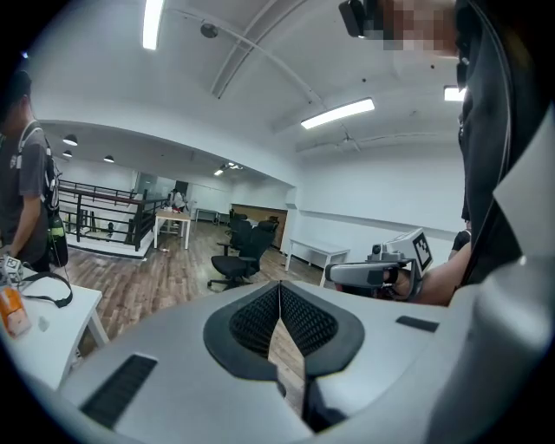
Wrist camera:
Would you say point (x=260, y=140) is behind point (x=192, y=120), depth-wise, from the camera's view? Yes.
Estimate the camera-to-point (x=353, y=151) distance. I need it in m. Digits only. 2.68
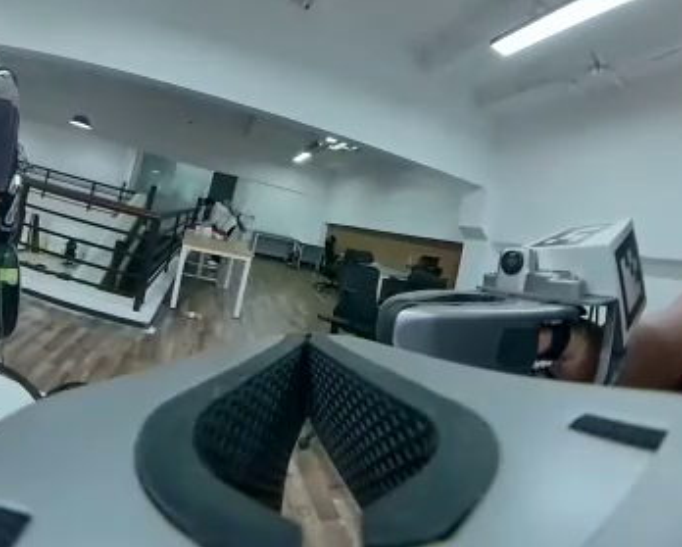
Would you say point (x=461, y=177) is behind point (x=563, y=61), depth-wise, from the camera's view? Yes.
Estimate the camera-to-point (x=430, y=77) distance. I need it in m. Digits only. 2.92
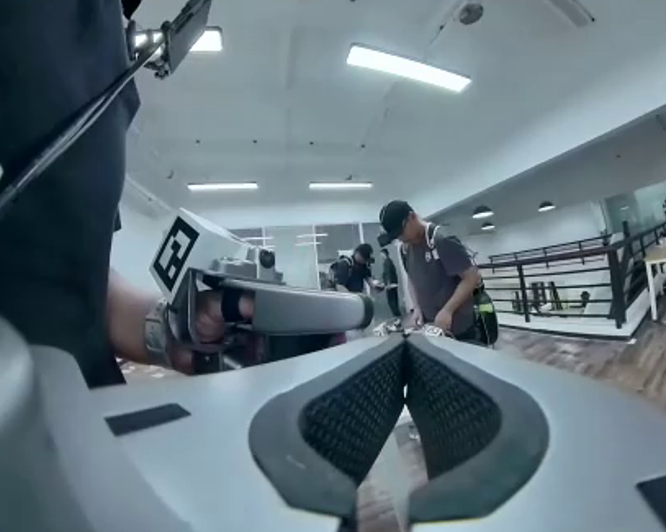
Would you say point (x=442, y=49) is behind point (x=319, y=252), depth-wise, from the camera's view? No.
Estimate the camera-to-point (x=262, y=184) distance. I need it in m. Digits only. 5.27
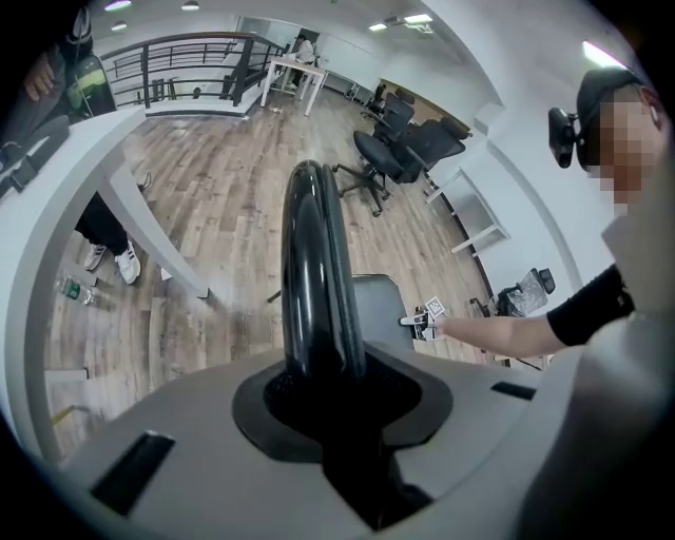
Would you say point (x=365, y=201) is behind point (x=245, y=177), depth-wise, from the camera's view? Yes.
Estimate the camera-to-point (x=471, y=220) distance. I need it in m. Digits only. 2.31
